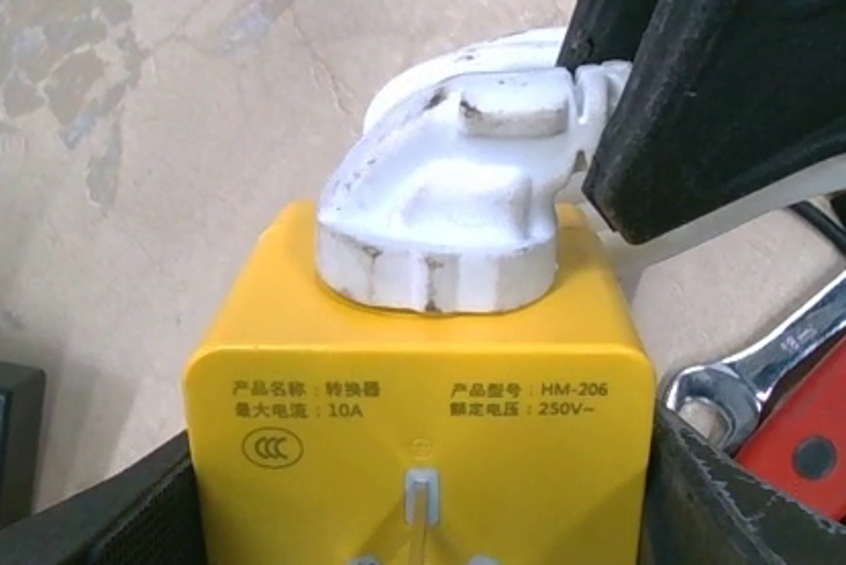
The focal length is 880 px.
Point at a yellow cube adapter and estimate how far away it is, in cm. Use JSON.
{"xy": [423, 443], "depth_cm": 11.2}
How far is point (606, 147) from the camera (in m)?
0.113
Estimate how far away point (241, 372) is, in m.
0.108
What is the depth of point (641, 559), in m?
0.123
